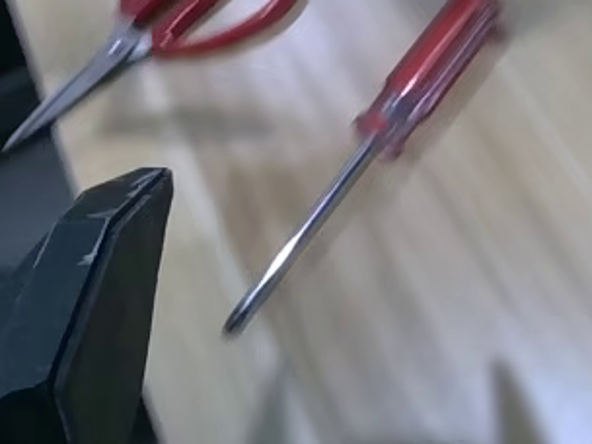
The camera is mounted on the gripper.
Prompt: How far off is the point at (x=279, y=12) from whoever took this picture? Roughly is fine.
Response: 36 centimeters.

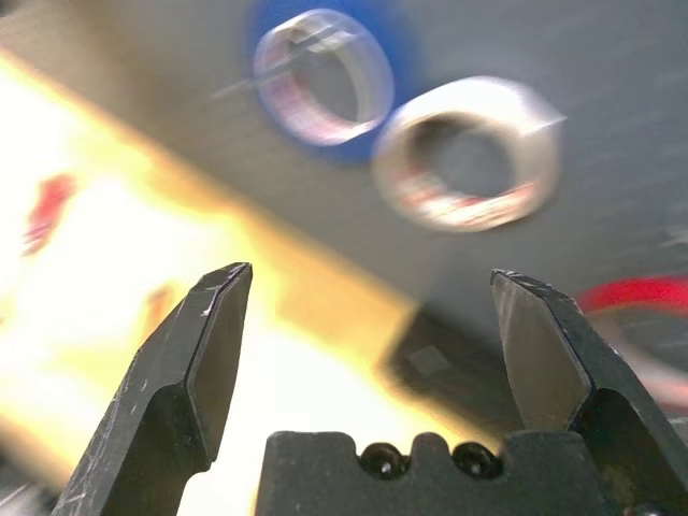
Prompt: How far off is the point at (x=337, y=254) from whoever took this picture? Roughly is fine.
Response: 44 centimeters.

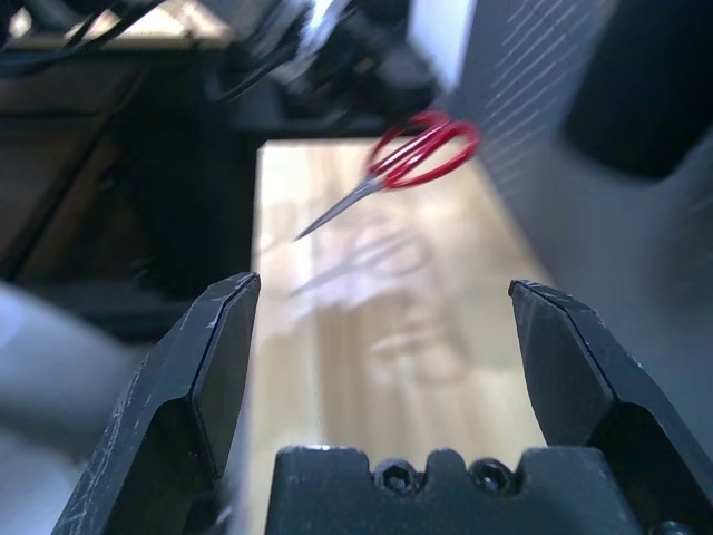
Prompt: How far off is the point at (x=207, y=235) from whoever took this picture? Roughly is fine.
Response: 103 centimeters.

